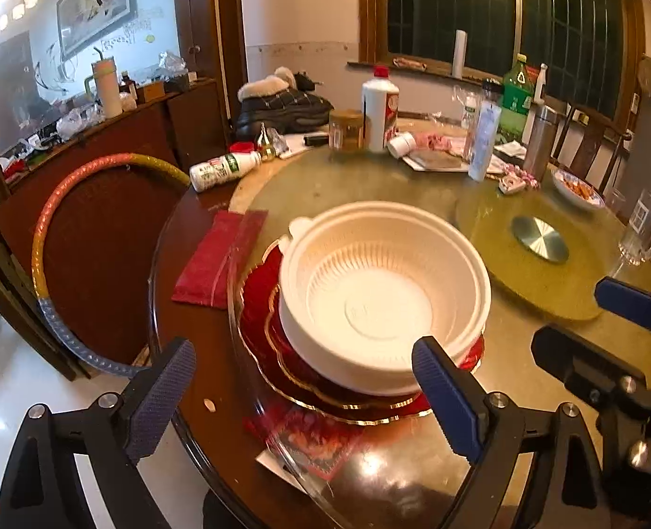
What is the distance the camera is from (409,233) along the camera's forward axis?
0.751 feet

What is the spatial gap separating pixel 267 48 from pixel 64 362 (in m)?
2.035

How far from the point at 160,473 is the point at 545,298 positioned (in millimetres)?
1104

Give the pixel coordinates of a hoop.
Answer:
(44,218)

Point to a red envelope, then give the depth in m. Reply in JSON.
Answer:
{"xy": [219, 256], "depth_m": 0.344}

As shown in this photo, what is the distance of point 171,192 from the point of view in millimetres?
1078

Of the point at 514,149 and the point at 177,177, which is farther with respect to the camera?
the point at 177,177

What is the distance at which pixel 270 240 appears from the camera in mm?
373

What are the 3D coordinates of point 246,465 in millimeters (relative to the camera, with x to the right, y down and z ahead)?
(-62, 165, 190)

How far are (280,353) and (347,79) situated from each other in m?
1.737

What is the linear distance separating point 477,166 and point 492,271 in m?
0.263

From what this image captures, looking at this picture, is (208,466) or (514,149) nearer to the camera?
(208,466)

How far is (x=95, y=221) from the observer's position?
0.769m

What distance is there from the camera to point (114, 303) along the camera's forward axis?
2.895 feet

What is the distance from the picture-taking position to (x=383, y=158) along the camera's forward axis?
0.555m

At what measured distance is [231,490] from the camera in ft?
0.568

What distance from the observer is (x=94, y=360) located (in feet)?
2.171

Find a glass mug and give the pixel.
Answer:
(642, 232)

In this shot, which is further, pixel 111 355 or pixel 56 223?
pixel 111 355

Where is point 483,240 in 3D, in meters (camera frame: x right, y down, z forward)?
(0.227, -0.034, 0.372)
